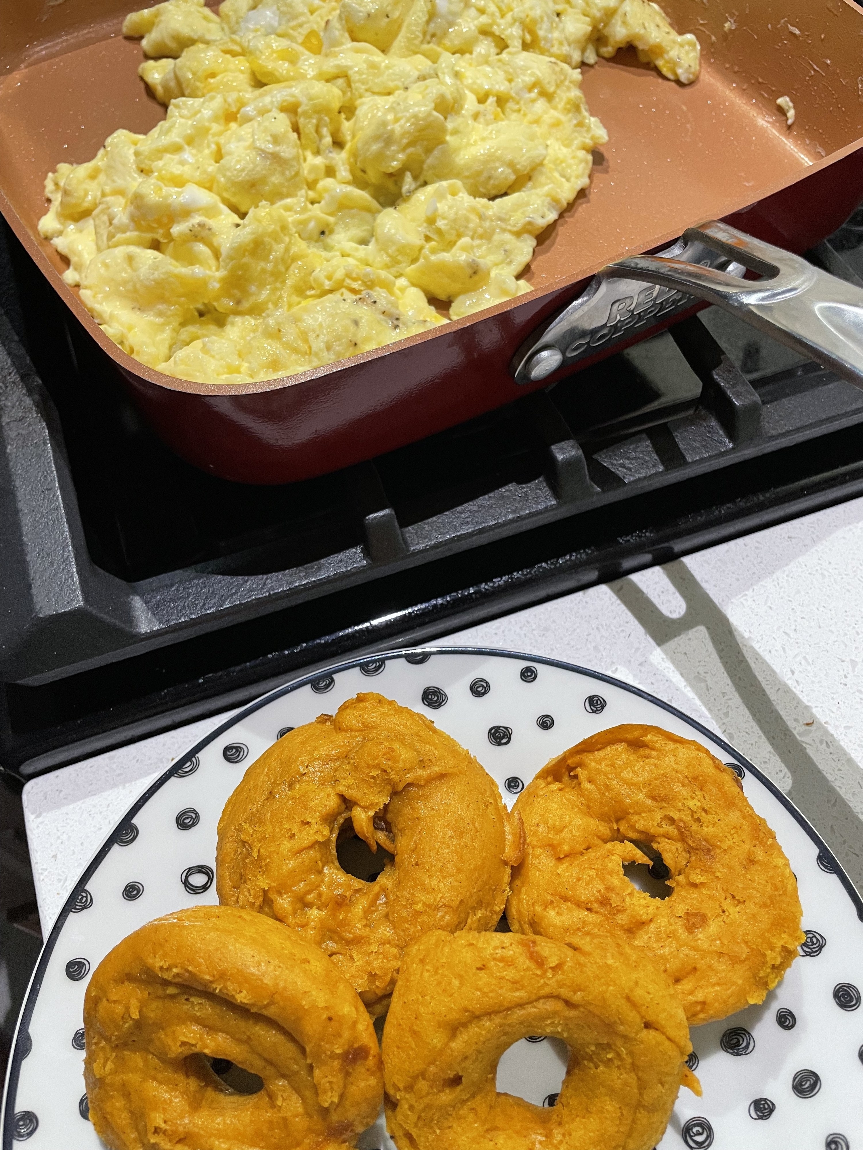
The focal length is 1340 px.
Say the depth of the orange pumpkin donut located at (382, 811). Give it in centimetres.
36.7cm
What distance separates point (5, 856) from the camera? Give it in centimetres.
41.0cm
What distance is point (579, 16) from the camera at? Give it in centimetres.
52.8cm
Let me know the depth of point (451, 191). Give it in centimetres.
47.2cm
